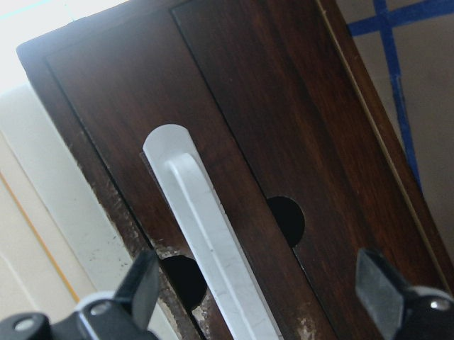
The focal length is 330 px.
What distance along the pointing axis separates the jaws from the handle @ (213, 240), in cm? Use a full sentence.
The approach-axis offset between the TCP and the handle @ (213, 240) is 1.9 centimetres.
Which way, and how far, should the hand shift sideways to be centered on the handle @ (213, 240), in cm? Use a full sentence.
Compared with the fingertips, the handle @ (213, 240) sits off to the side by 2.2 centimetres to the left.
